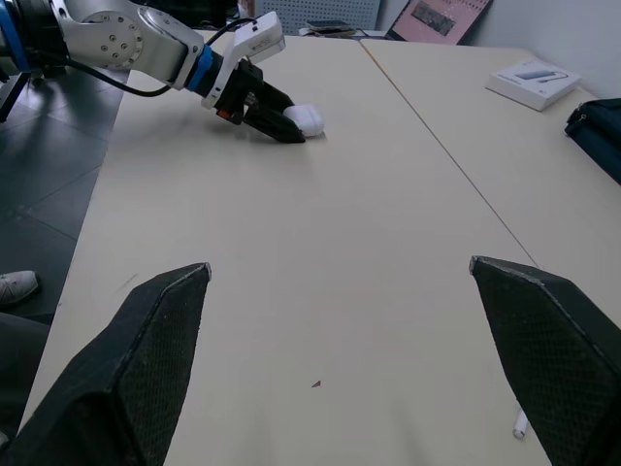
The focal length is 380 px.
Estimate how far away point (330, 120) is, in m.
0.494
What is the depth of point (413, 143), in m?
0.489
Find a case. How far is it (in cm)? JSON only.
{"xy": [308, 118], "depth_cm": 45.1}
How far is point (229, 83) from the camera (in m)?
0.398
